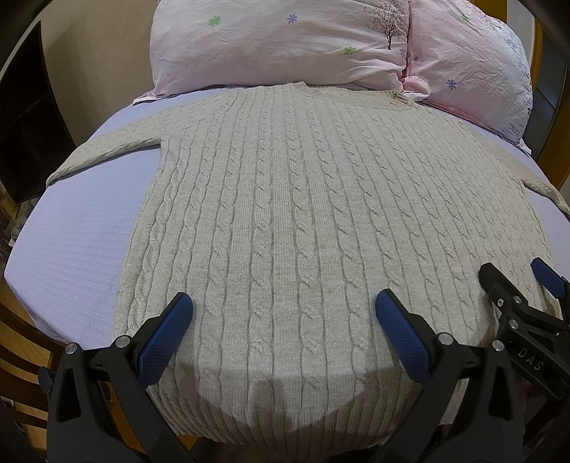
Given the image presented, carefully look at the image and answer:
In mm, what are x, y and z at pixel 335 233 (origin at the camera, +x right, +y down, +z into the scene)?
(34, 0, 140)

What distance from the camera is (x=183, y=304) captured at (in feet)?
0.33

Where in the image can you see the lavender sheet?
(78,228)

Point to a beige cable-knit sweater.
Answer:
(303, 199)

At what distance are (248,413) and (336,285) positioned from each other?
0.09 m

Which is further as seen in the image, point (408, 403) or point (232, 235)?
point (232, 235)

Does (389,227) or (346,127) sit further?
(346,127)

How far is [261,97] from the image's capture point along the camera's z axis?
28.7cm

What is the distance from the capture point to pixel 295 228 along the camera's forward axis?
0.467 feet

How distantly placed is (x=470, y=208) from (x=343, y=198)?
0.14 meters

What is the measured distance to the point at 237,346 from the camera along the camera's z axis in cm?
10.0

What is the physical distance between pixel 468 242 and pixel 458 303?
5.9cm

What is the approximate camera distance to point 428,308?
4.15 inches

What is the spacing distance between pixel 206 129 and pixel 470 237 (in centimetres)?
28.9

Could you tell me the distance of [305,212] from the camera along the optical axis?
0.15 metres

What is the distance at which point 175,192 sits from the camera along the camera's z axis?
0.16 m

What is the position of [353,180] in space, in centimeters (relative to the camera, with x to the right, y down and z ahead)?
(5.7, -4.4, 17.0)

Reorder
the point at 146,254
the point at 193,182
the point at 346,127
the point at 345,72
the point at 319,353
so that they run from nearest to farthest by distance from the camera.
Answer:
1. the point at 319,353
2. the point at 146,254
3. the point at 193,182
4. the point at 346,127
5. the point at 345,72

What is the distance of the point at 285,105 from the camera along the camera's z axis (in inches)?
10.41
